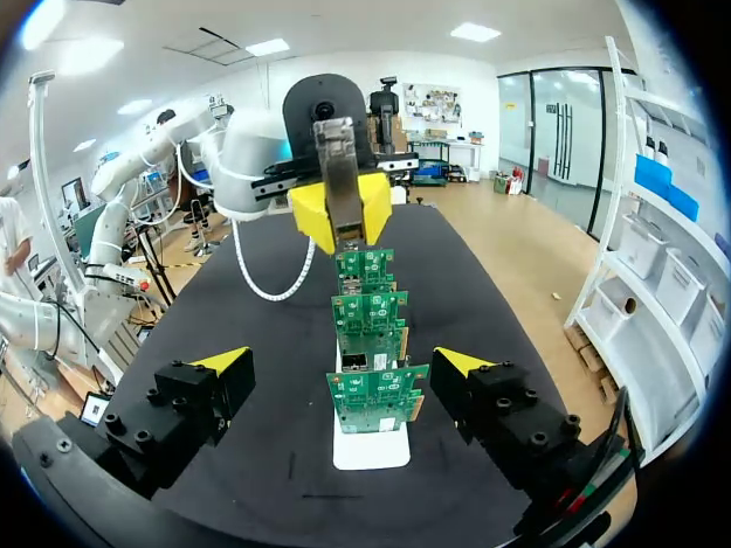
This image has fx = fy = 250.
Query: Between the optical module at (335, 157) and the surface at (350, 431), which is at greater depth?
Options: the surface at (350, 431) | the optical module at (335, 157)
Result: the surface at (350, 431)
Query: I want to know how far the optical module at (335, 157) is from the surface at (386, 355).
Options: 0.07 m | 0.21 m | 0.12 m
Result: 0.21 m
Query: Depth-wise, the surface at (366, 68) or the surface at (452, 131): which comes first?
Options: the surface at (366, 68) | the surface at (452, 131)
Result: the surface at (366, 68)
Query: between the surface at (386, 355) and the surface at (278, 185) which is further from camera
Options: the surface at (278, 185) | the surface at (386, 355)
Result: the surface at (386, 355)
